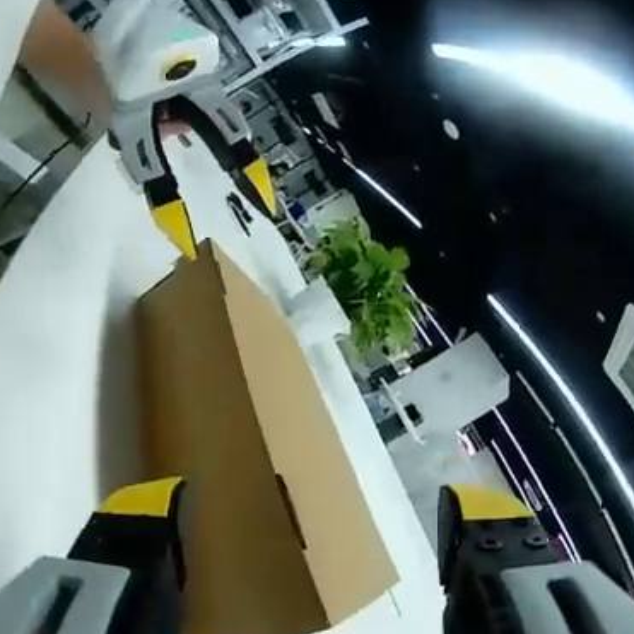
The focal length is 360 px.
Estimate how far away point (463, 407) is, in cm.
492.4
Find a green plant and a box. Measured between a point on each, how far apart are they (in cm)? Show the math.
Green plant: at (363, 272), depth ~ 81.2 cm
Box: at (286, 557), depth ~ 14.2 cm
Difference across the image ~ 27.3 cm
Depth difference = 81.2 - 14.2 = 67.0 cm
Straight-line distance = sqrt(difference across the image**2 + depth difference**2) = sqrt(27.3**2 + 67.0**2) = 72.3 cm
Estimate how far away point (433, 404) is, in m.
4.943
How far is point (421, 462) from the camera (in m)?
1.159
